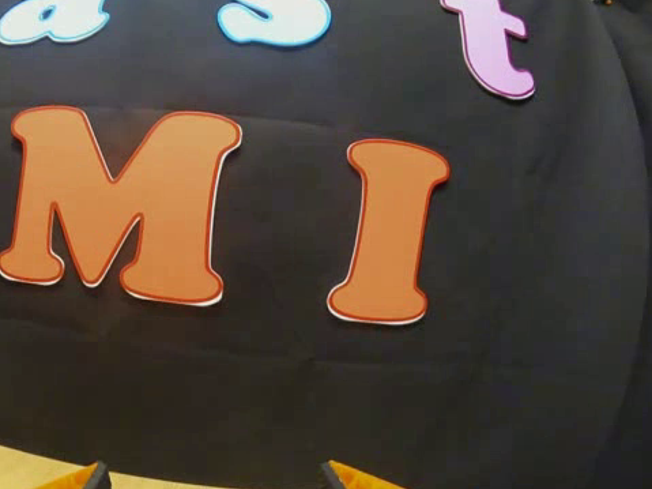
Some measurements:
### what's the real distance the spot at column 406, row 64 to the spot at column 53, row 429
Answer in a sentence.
The distance from the spot at column 406, row 64 to the spot at column 53, row 429 is 36.1 inches.

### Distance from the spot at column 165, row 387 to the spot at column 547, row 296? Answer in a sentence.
The actual distance between the spot at column 547, row 296 and the spot at column 165, row 387 is close to 26.5 inches.

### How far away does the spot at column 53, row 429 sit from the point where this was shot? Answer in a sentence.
The range from the camera to the spot at column 53, row 429 is 22.8 inches.

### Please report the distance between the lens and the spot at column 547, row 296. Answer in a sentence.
Along the camera's viewing axis, the spot at column 547, row 296 is 27.9 inches out.

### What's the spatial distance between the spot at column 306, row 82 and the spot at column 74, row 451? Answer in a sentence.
The spot at column 74, row 451 lies at a distance from the spot at column 306, row 82 of about 31.6 inches.

